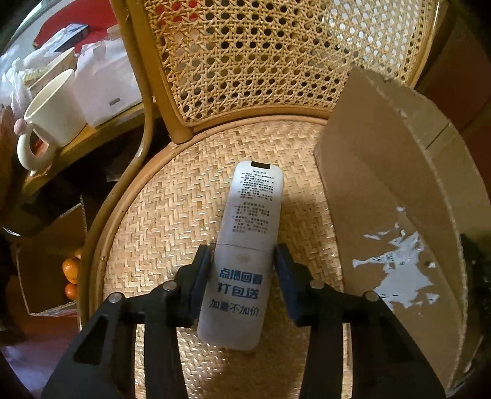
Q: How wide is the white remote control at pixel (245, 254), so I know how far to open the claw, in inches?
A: Just about 1.4 in.
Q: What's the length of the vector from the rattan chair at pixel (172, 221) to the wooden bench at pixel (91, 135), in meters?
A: Straight line: 0.181 m.
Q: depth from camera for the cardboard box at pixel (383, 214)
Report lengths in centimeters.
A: About 9.4 cm.
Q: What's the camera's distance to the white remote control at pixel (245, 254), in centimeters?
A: About 11.1 cm from the camera.
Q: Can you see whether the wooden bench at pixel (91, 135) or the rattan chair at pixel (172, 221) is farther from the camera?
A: The wooden bench is the farther one.
